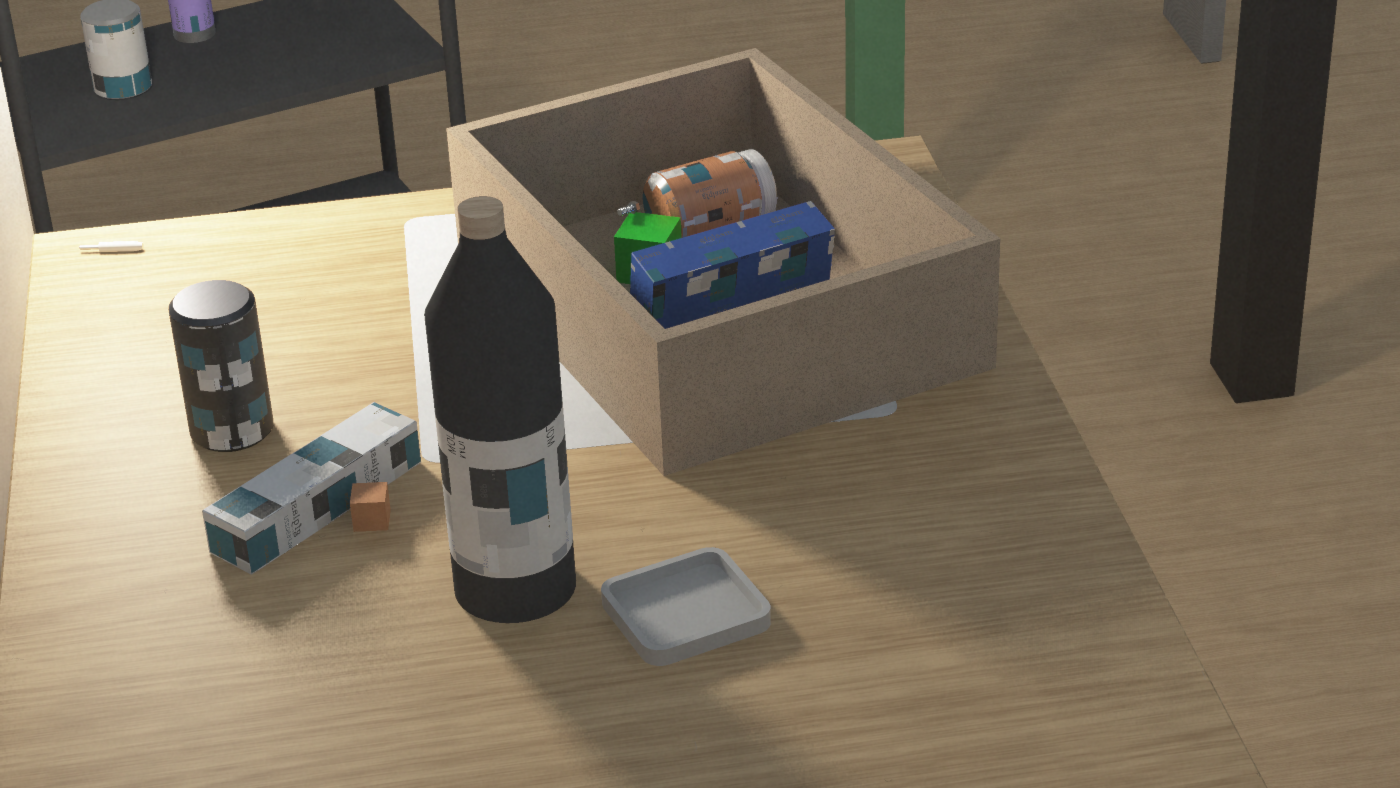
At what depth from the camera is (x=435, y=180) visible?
4.38 m

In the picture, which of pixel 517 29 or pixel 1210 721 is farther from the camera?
pixel 517 29

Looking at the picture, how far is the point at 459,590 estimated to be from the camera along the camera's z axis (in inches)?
72.25

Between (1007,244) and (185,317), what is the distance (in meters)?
2.35

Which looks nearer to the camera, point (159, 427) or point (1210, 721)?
point (1210, 721)

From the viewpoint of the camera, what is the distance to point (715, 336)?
1927mm

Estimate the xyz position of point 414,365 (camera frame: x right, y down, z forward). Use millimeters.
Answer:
(-234, -23, 2115)

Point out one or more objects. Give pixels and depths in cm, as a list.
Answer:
- tray [685, 606]: 182.9 cm
- can [221, 365]: 197.0 cm

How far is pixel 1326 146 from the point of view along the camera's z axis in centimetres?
436.7

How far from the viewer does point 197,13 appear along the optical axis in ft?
11.13

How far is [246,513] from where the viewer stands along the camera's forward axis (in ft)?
6.17

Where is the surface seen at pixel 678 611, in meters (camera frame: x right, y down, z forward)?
(-0.015, 0.154, 1.825)

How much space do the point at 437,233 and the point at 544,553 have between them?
0.57m

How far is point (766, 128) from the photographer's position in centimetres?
230.9

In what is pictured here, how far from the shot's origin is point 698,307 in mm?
2069

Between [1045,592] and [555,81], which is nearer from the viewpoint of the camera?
[1045,592]

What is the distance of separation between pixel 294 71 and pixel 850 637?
1755 mm

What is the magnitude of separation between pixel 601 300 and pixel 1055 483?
0.37 meters
